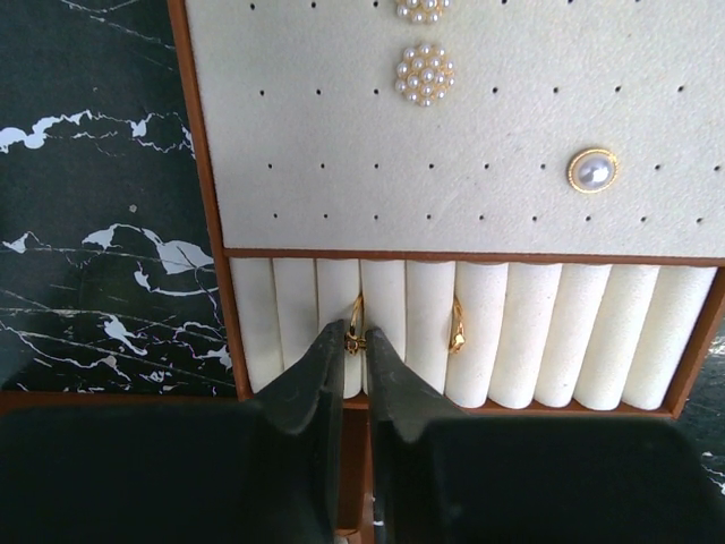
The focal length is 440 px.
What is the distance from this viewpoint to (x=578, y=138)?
0.111 metres

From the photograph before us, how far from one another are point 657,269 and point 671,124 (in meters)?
0.043

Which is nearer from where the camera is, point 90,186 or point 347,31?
point 347,31

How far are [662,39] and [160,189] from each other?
5.83 inches

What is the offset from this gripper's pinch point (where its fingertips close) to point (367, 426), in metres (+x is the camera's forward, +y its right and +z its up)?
(0.026, 0.003, -0.040)

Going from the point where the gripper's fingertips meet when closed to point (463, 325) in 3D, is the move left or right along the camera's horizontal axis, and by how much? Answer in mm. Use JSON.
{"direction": "right", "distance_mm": 34}

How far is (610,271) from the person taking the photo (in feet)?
0.429

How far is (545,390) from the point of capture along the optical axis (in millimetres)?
153

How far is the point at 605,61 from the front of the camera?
10.2cm

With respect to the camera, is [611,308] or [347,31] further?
[611,308]

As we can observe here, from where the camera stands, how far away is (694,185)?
0.114 meters

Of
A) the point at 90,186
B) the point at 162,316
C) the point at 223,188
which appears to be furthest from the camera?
the point at 162,316

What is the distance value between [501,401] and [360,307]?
0.201ft

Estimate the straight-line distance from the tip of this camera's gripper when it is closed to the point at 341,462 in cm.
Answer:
5.0

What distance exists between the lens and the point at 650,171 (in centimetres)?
11.3

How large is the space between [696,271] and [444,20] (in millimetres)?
101

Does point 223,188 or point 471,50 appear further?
point 223,188

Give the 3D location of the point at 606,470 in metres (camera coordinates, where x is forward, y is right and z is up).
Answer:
(0.031, 0.017, -0.014)

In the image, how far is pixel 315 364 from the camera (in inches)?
4.00

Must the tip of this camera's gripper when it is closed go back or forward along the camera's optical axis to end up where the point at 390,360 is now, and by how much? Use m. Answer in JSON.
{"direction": "back", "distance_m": 0.044}

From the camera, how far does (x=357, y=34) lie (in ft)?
0.338

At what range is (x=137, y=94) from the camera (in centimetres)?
13.5

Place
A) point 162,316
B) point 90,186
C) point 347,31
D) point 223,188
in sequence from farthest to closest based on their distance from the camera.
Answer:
1. point 162,316
2. point 90,186
3. point 223,188
4. point 347,31

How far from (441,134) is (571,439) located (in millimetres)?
93

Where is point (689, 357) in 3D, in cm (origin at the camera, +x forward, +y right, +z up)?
(14.1, 10.5, -2.6)

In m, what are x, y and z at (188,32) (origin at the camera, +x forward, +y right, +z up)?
(0.105, -0.042, 0.059)

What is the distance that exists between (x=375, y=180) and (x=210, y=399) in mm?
131
